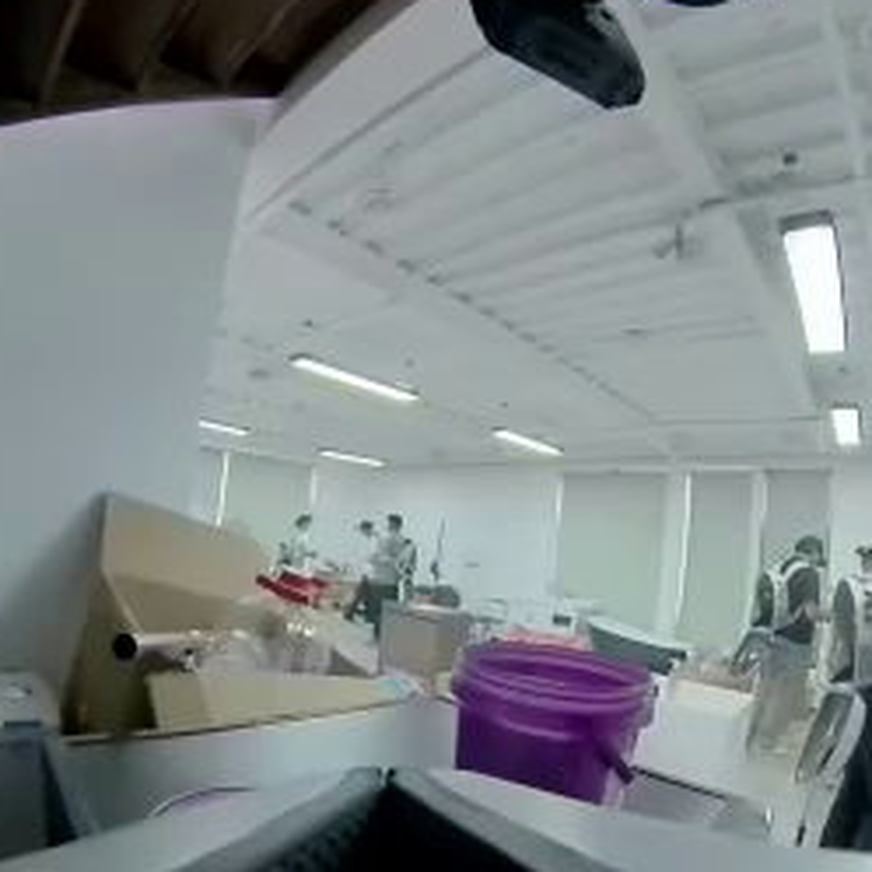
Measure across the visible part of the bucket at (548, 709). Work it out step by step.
Real size ≈ 14.4 cm
Edges: (448, 686), (638, 737)
Apparent size = √((638 − 448)² + (737 − 686)²) = 197 px
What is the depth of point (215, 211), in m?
1.472
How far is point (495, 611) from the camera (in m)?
5.882
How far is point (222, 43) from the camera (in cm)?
113.3
